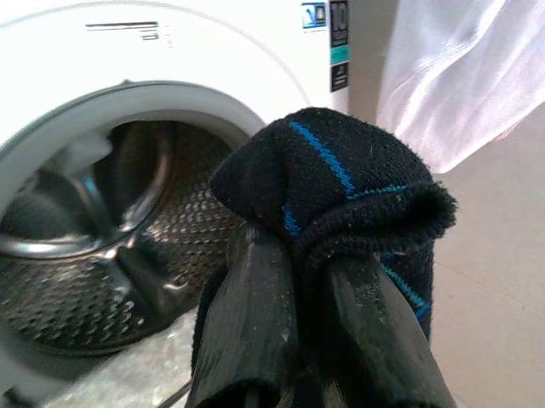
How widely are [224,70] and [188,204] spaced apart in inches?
13.24

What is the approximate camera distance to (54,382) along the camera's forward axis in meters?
0.383

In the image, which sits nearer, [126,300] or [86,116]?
[86,116]

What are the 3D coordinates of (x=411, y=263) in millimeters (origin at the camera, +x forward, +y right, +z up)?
(79, 31, -14)

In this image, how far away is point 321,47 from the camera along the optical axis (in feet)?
1.281

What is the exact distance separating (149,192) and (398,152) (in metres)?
0.595

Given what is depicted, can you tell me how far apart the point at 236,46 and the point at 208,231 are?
37.6 cm

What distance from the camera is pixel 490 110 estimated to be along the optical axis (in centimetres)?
32.2

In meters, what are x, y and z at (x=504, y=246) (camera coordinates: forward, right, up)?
(0.474, 0.317, -0.062)

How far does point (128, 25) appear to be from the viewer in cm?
25.7

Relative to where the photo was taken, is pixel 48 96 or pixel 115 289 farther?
pixel 115 289

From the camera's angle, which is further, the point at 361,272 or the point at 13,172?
the point at 13,172

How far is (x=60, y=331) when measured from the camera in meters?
0.445

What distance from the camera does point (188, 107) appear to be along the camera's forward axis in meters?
0.320

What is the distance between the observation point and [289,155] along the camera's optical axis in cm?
7.4

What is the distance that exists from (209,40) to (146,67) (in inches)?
2.44

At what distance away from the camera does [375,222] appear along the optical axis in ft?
0.214

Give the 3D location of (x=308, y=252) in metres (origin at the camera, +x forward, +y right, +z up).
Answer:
(0.068, 0.006, -0.010)

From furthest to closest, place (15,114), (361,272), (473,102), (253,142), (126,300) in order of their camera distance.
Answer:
(126,300), (473,102), (15,114), (253,142), (361,272)

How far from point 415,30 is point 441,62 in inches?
1.56

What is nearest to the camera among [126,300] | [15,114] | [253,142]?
[253,142]

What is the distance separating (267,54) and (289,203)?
1.031 feet

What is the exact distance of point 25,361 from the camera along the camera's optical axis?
367 mm
